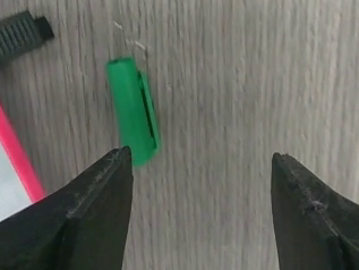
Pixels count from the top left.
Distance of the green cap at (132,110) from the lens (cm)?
About 18.7 cm.

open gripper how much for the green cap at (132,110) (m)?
About 0.015 m.

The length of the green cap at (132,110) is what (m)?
About 0.043 m.

